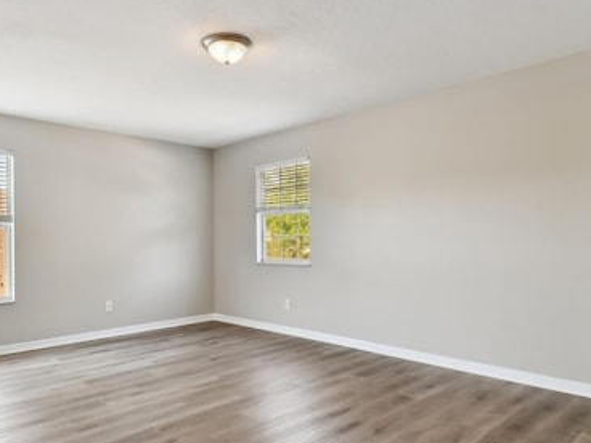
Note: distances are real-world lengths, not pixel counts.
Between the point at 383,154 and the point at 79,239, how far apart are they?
138 inches

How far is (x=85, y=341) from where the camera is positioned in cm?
497

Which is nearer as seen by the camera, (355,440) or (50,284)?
(355,440)

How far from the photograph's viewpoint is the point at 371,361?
425 centimetres

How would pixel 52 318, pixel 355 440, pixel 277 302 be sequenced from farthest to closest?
pixel 277 302 → pixel 52 318 → pixel 355 440

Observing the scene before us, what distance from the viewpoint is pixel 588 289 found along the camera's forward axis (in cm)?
344

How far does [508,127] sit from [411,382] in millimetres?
2211

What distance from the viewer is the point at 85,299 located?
16.6 feet

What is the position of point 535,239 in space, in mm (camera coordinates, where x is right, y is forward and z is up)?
(1861, 3707, -162)

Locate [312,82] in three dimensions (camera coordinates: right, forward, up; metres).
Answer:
(0.13, 3.97, 1.16)

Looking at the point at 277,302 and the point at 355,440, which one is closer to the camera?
the point at 355,440

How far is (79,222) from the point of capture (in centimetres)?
507

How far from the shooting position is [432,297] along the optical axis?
13.9 ft

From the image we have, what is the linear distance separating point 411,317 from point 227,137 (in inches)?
125

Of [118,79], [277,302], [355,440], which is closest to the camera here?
[355,440]

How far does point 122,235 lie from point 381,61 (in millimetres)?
3630

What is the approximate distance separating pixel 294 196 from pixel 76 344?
10.0 ft

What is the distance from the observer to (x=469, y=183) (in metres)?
4.09

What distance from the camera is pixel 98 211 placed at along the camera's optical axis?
525cm

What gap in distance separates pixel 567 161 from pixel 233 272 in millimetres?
4056

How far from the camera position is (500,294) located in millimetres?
3855

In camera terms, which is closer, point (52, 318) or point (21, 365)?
point (21, 365)

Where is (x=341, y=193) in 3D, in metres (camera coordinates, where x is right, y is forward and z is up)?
(0.48, 5.01, 0.29)
